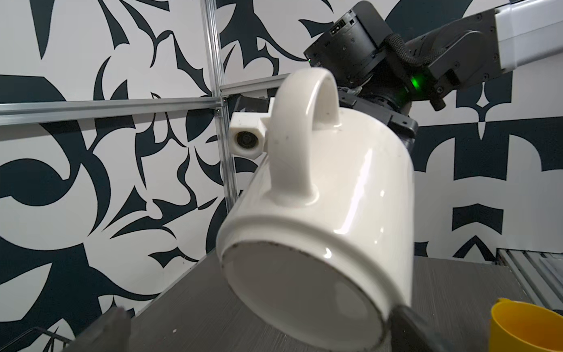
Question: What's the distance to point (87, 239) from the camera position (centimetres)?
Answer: About 50.7 cm

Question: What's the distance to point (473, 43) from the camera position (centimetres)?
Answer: About 26.4 cm

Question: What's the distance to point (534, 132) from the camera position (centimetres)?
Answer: About 66.1 cm

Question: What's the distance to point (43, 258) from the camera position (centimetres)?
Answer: About 43.4 cm

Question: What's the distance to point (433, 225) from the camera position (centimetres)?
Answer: About 76.9 cm

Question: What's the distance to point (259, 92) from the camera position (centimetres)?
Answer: About 86.4 cm

